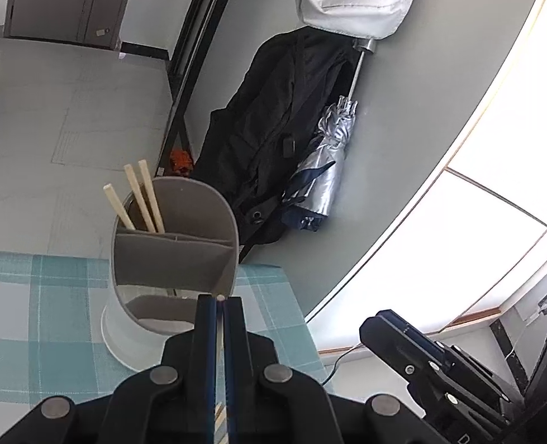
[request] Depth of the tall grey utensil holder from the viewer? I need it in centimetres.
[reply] 29.3 centimetres
